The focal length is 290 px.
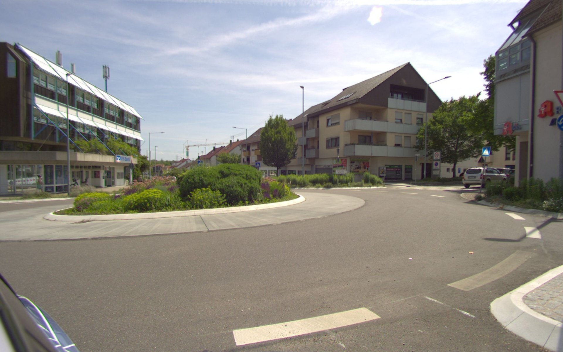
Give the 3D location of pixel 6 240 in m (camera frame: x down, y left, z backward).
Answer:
(1.54, 6.57, -7.11)

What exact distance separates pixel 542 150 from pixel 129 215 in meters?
18.0

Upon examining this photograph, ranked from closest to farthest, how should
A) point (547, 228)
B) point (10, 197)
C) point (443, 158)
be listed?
point (547, 228) < point (10, 197) < point (443, 158)

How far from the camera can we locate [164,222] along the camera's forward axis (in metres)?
8.90

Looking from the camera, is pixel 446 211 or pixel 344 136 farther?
pixel 344 136

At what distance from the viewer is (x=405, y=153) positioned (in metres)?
35.3

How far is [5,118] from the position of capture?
2642 cm

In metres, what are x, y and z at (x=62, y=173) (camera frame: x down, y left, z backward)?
(-0.11, 20.96, -28.63)

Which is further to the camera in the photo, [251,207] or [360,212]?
[251,207]

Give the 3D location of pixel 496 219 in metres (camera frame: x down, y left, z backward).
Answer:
(1.25, -6.38, -8.50)

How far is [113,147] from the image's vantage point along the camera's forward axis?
118 feet

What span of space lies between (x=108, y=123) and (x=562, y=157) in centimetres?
4851

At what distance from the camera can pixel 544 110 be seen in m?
13.4

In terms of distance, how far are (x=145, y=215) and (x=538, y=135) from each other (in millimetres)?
17549

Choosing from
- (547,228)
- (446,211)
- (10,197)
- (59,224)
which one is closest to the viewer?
(547,228)

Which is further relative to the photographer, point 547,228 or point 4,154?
point 4,154

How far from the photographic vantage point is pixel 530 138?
16.1 metres

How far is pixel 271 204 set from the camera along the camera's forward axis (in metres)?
12.2

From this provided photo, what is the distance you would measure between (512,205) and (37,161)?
33.5 metres

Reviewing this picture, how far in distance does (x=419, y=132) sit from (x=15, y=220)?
34.6 meters

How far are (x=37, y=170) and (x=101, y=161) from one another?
5.75 metres

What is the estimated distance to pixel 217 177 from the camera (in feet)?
40.9

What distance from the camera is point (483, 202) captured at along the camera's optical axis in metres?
13.2
